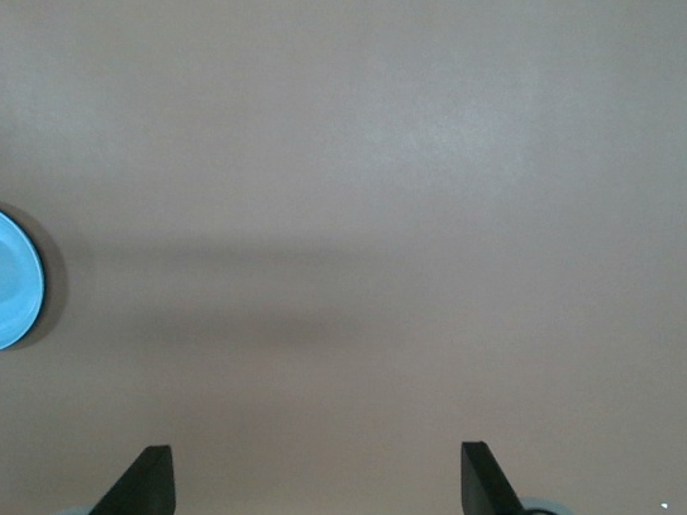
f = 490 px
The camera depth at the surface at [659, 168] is 564 mm.
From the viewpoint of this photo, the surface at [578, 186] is 572 mm away.
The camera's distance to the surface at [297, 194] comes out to 592 mm.
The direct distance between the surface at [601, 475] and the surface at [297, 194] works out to 537 mm.
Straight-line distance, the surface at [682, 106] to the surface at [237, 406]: 649 mm.
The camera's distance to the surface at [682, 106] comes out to 552 mm.
